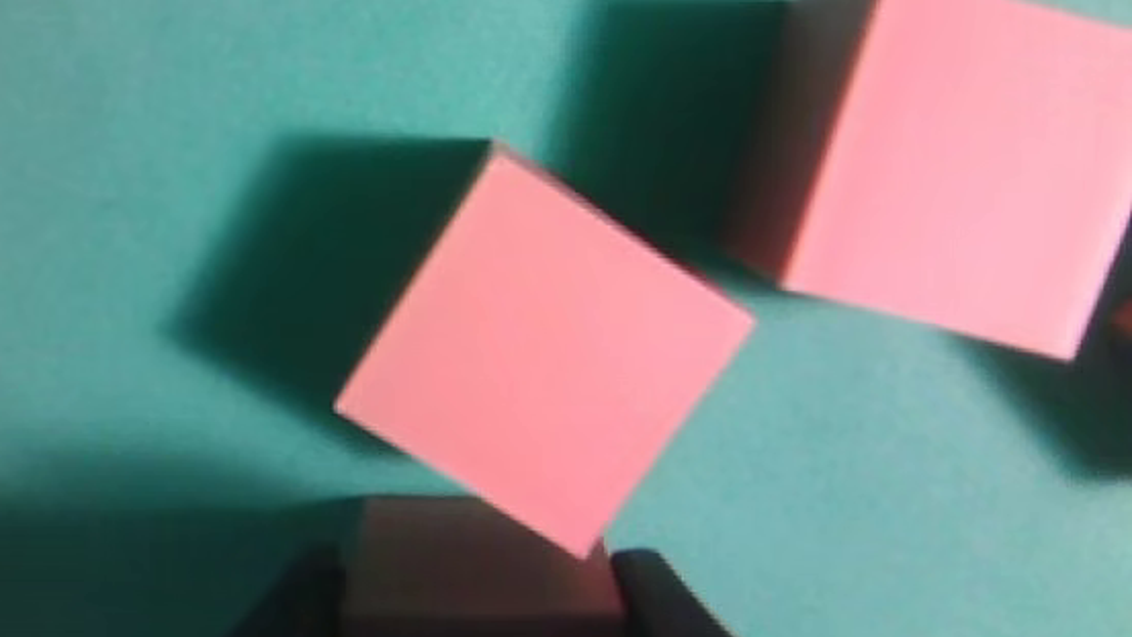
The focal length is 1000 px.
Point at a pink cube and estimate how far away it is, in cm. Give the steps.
Pixel: (543, 347)
Endpoints: (413, 275), (669, 437)
Size in pixels = sqrt((669 - 413)^2 + (437 - 275)^2) = 303 px
True size: about 3.0 cm
Depth = focal length * true size / size in pixels = 1000 * 3.0 / 303 = 9.9 cm
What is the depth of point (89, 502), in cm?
13.4
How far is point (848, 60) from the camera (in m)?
0.095
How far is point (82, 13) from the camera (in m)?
0.121
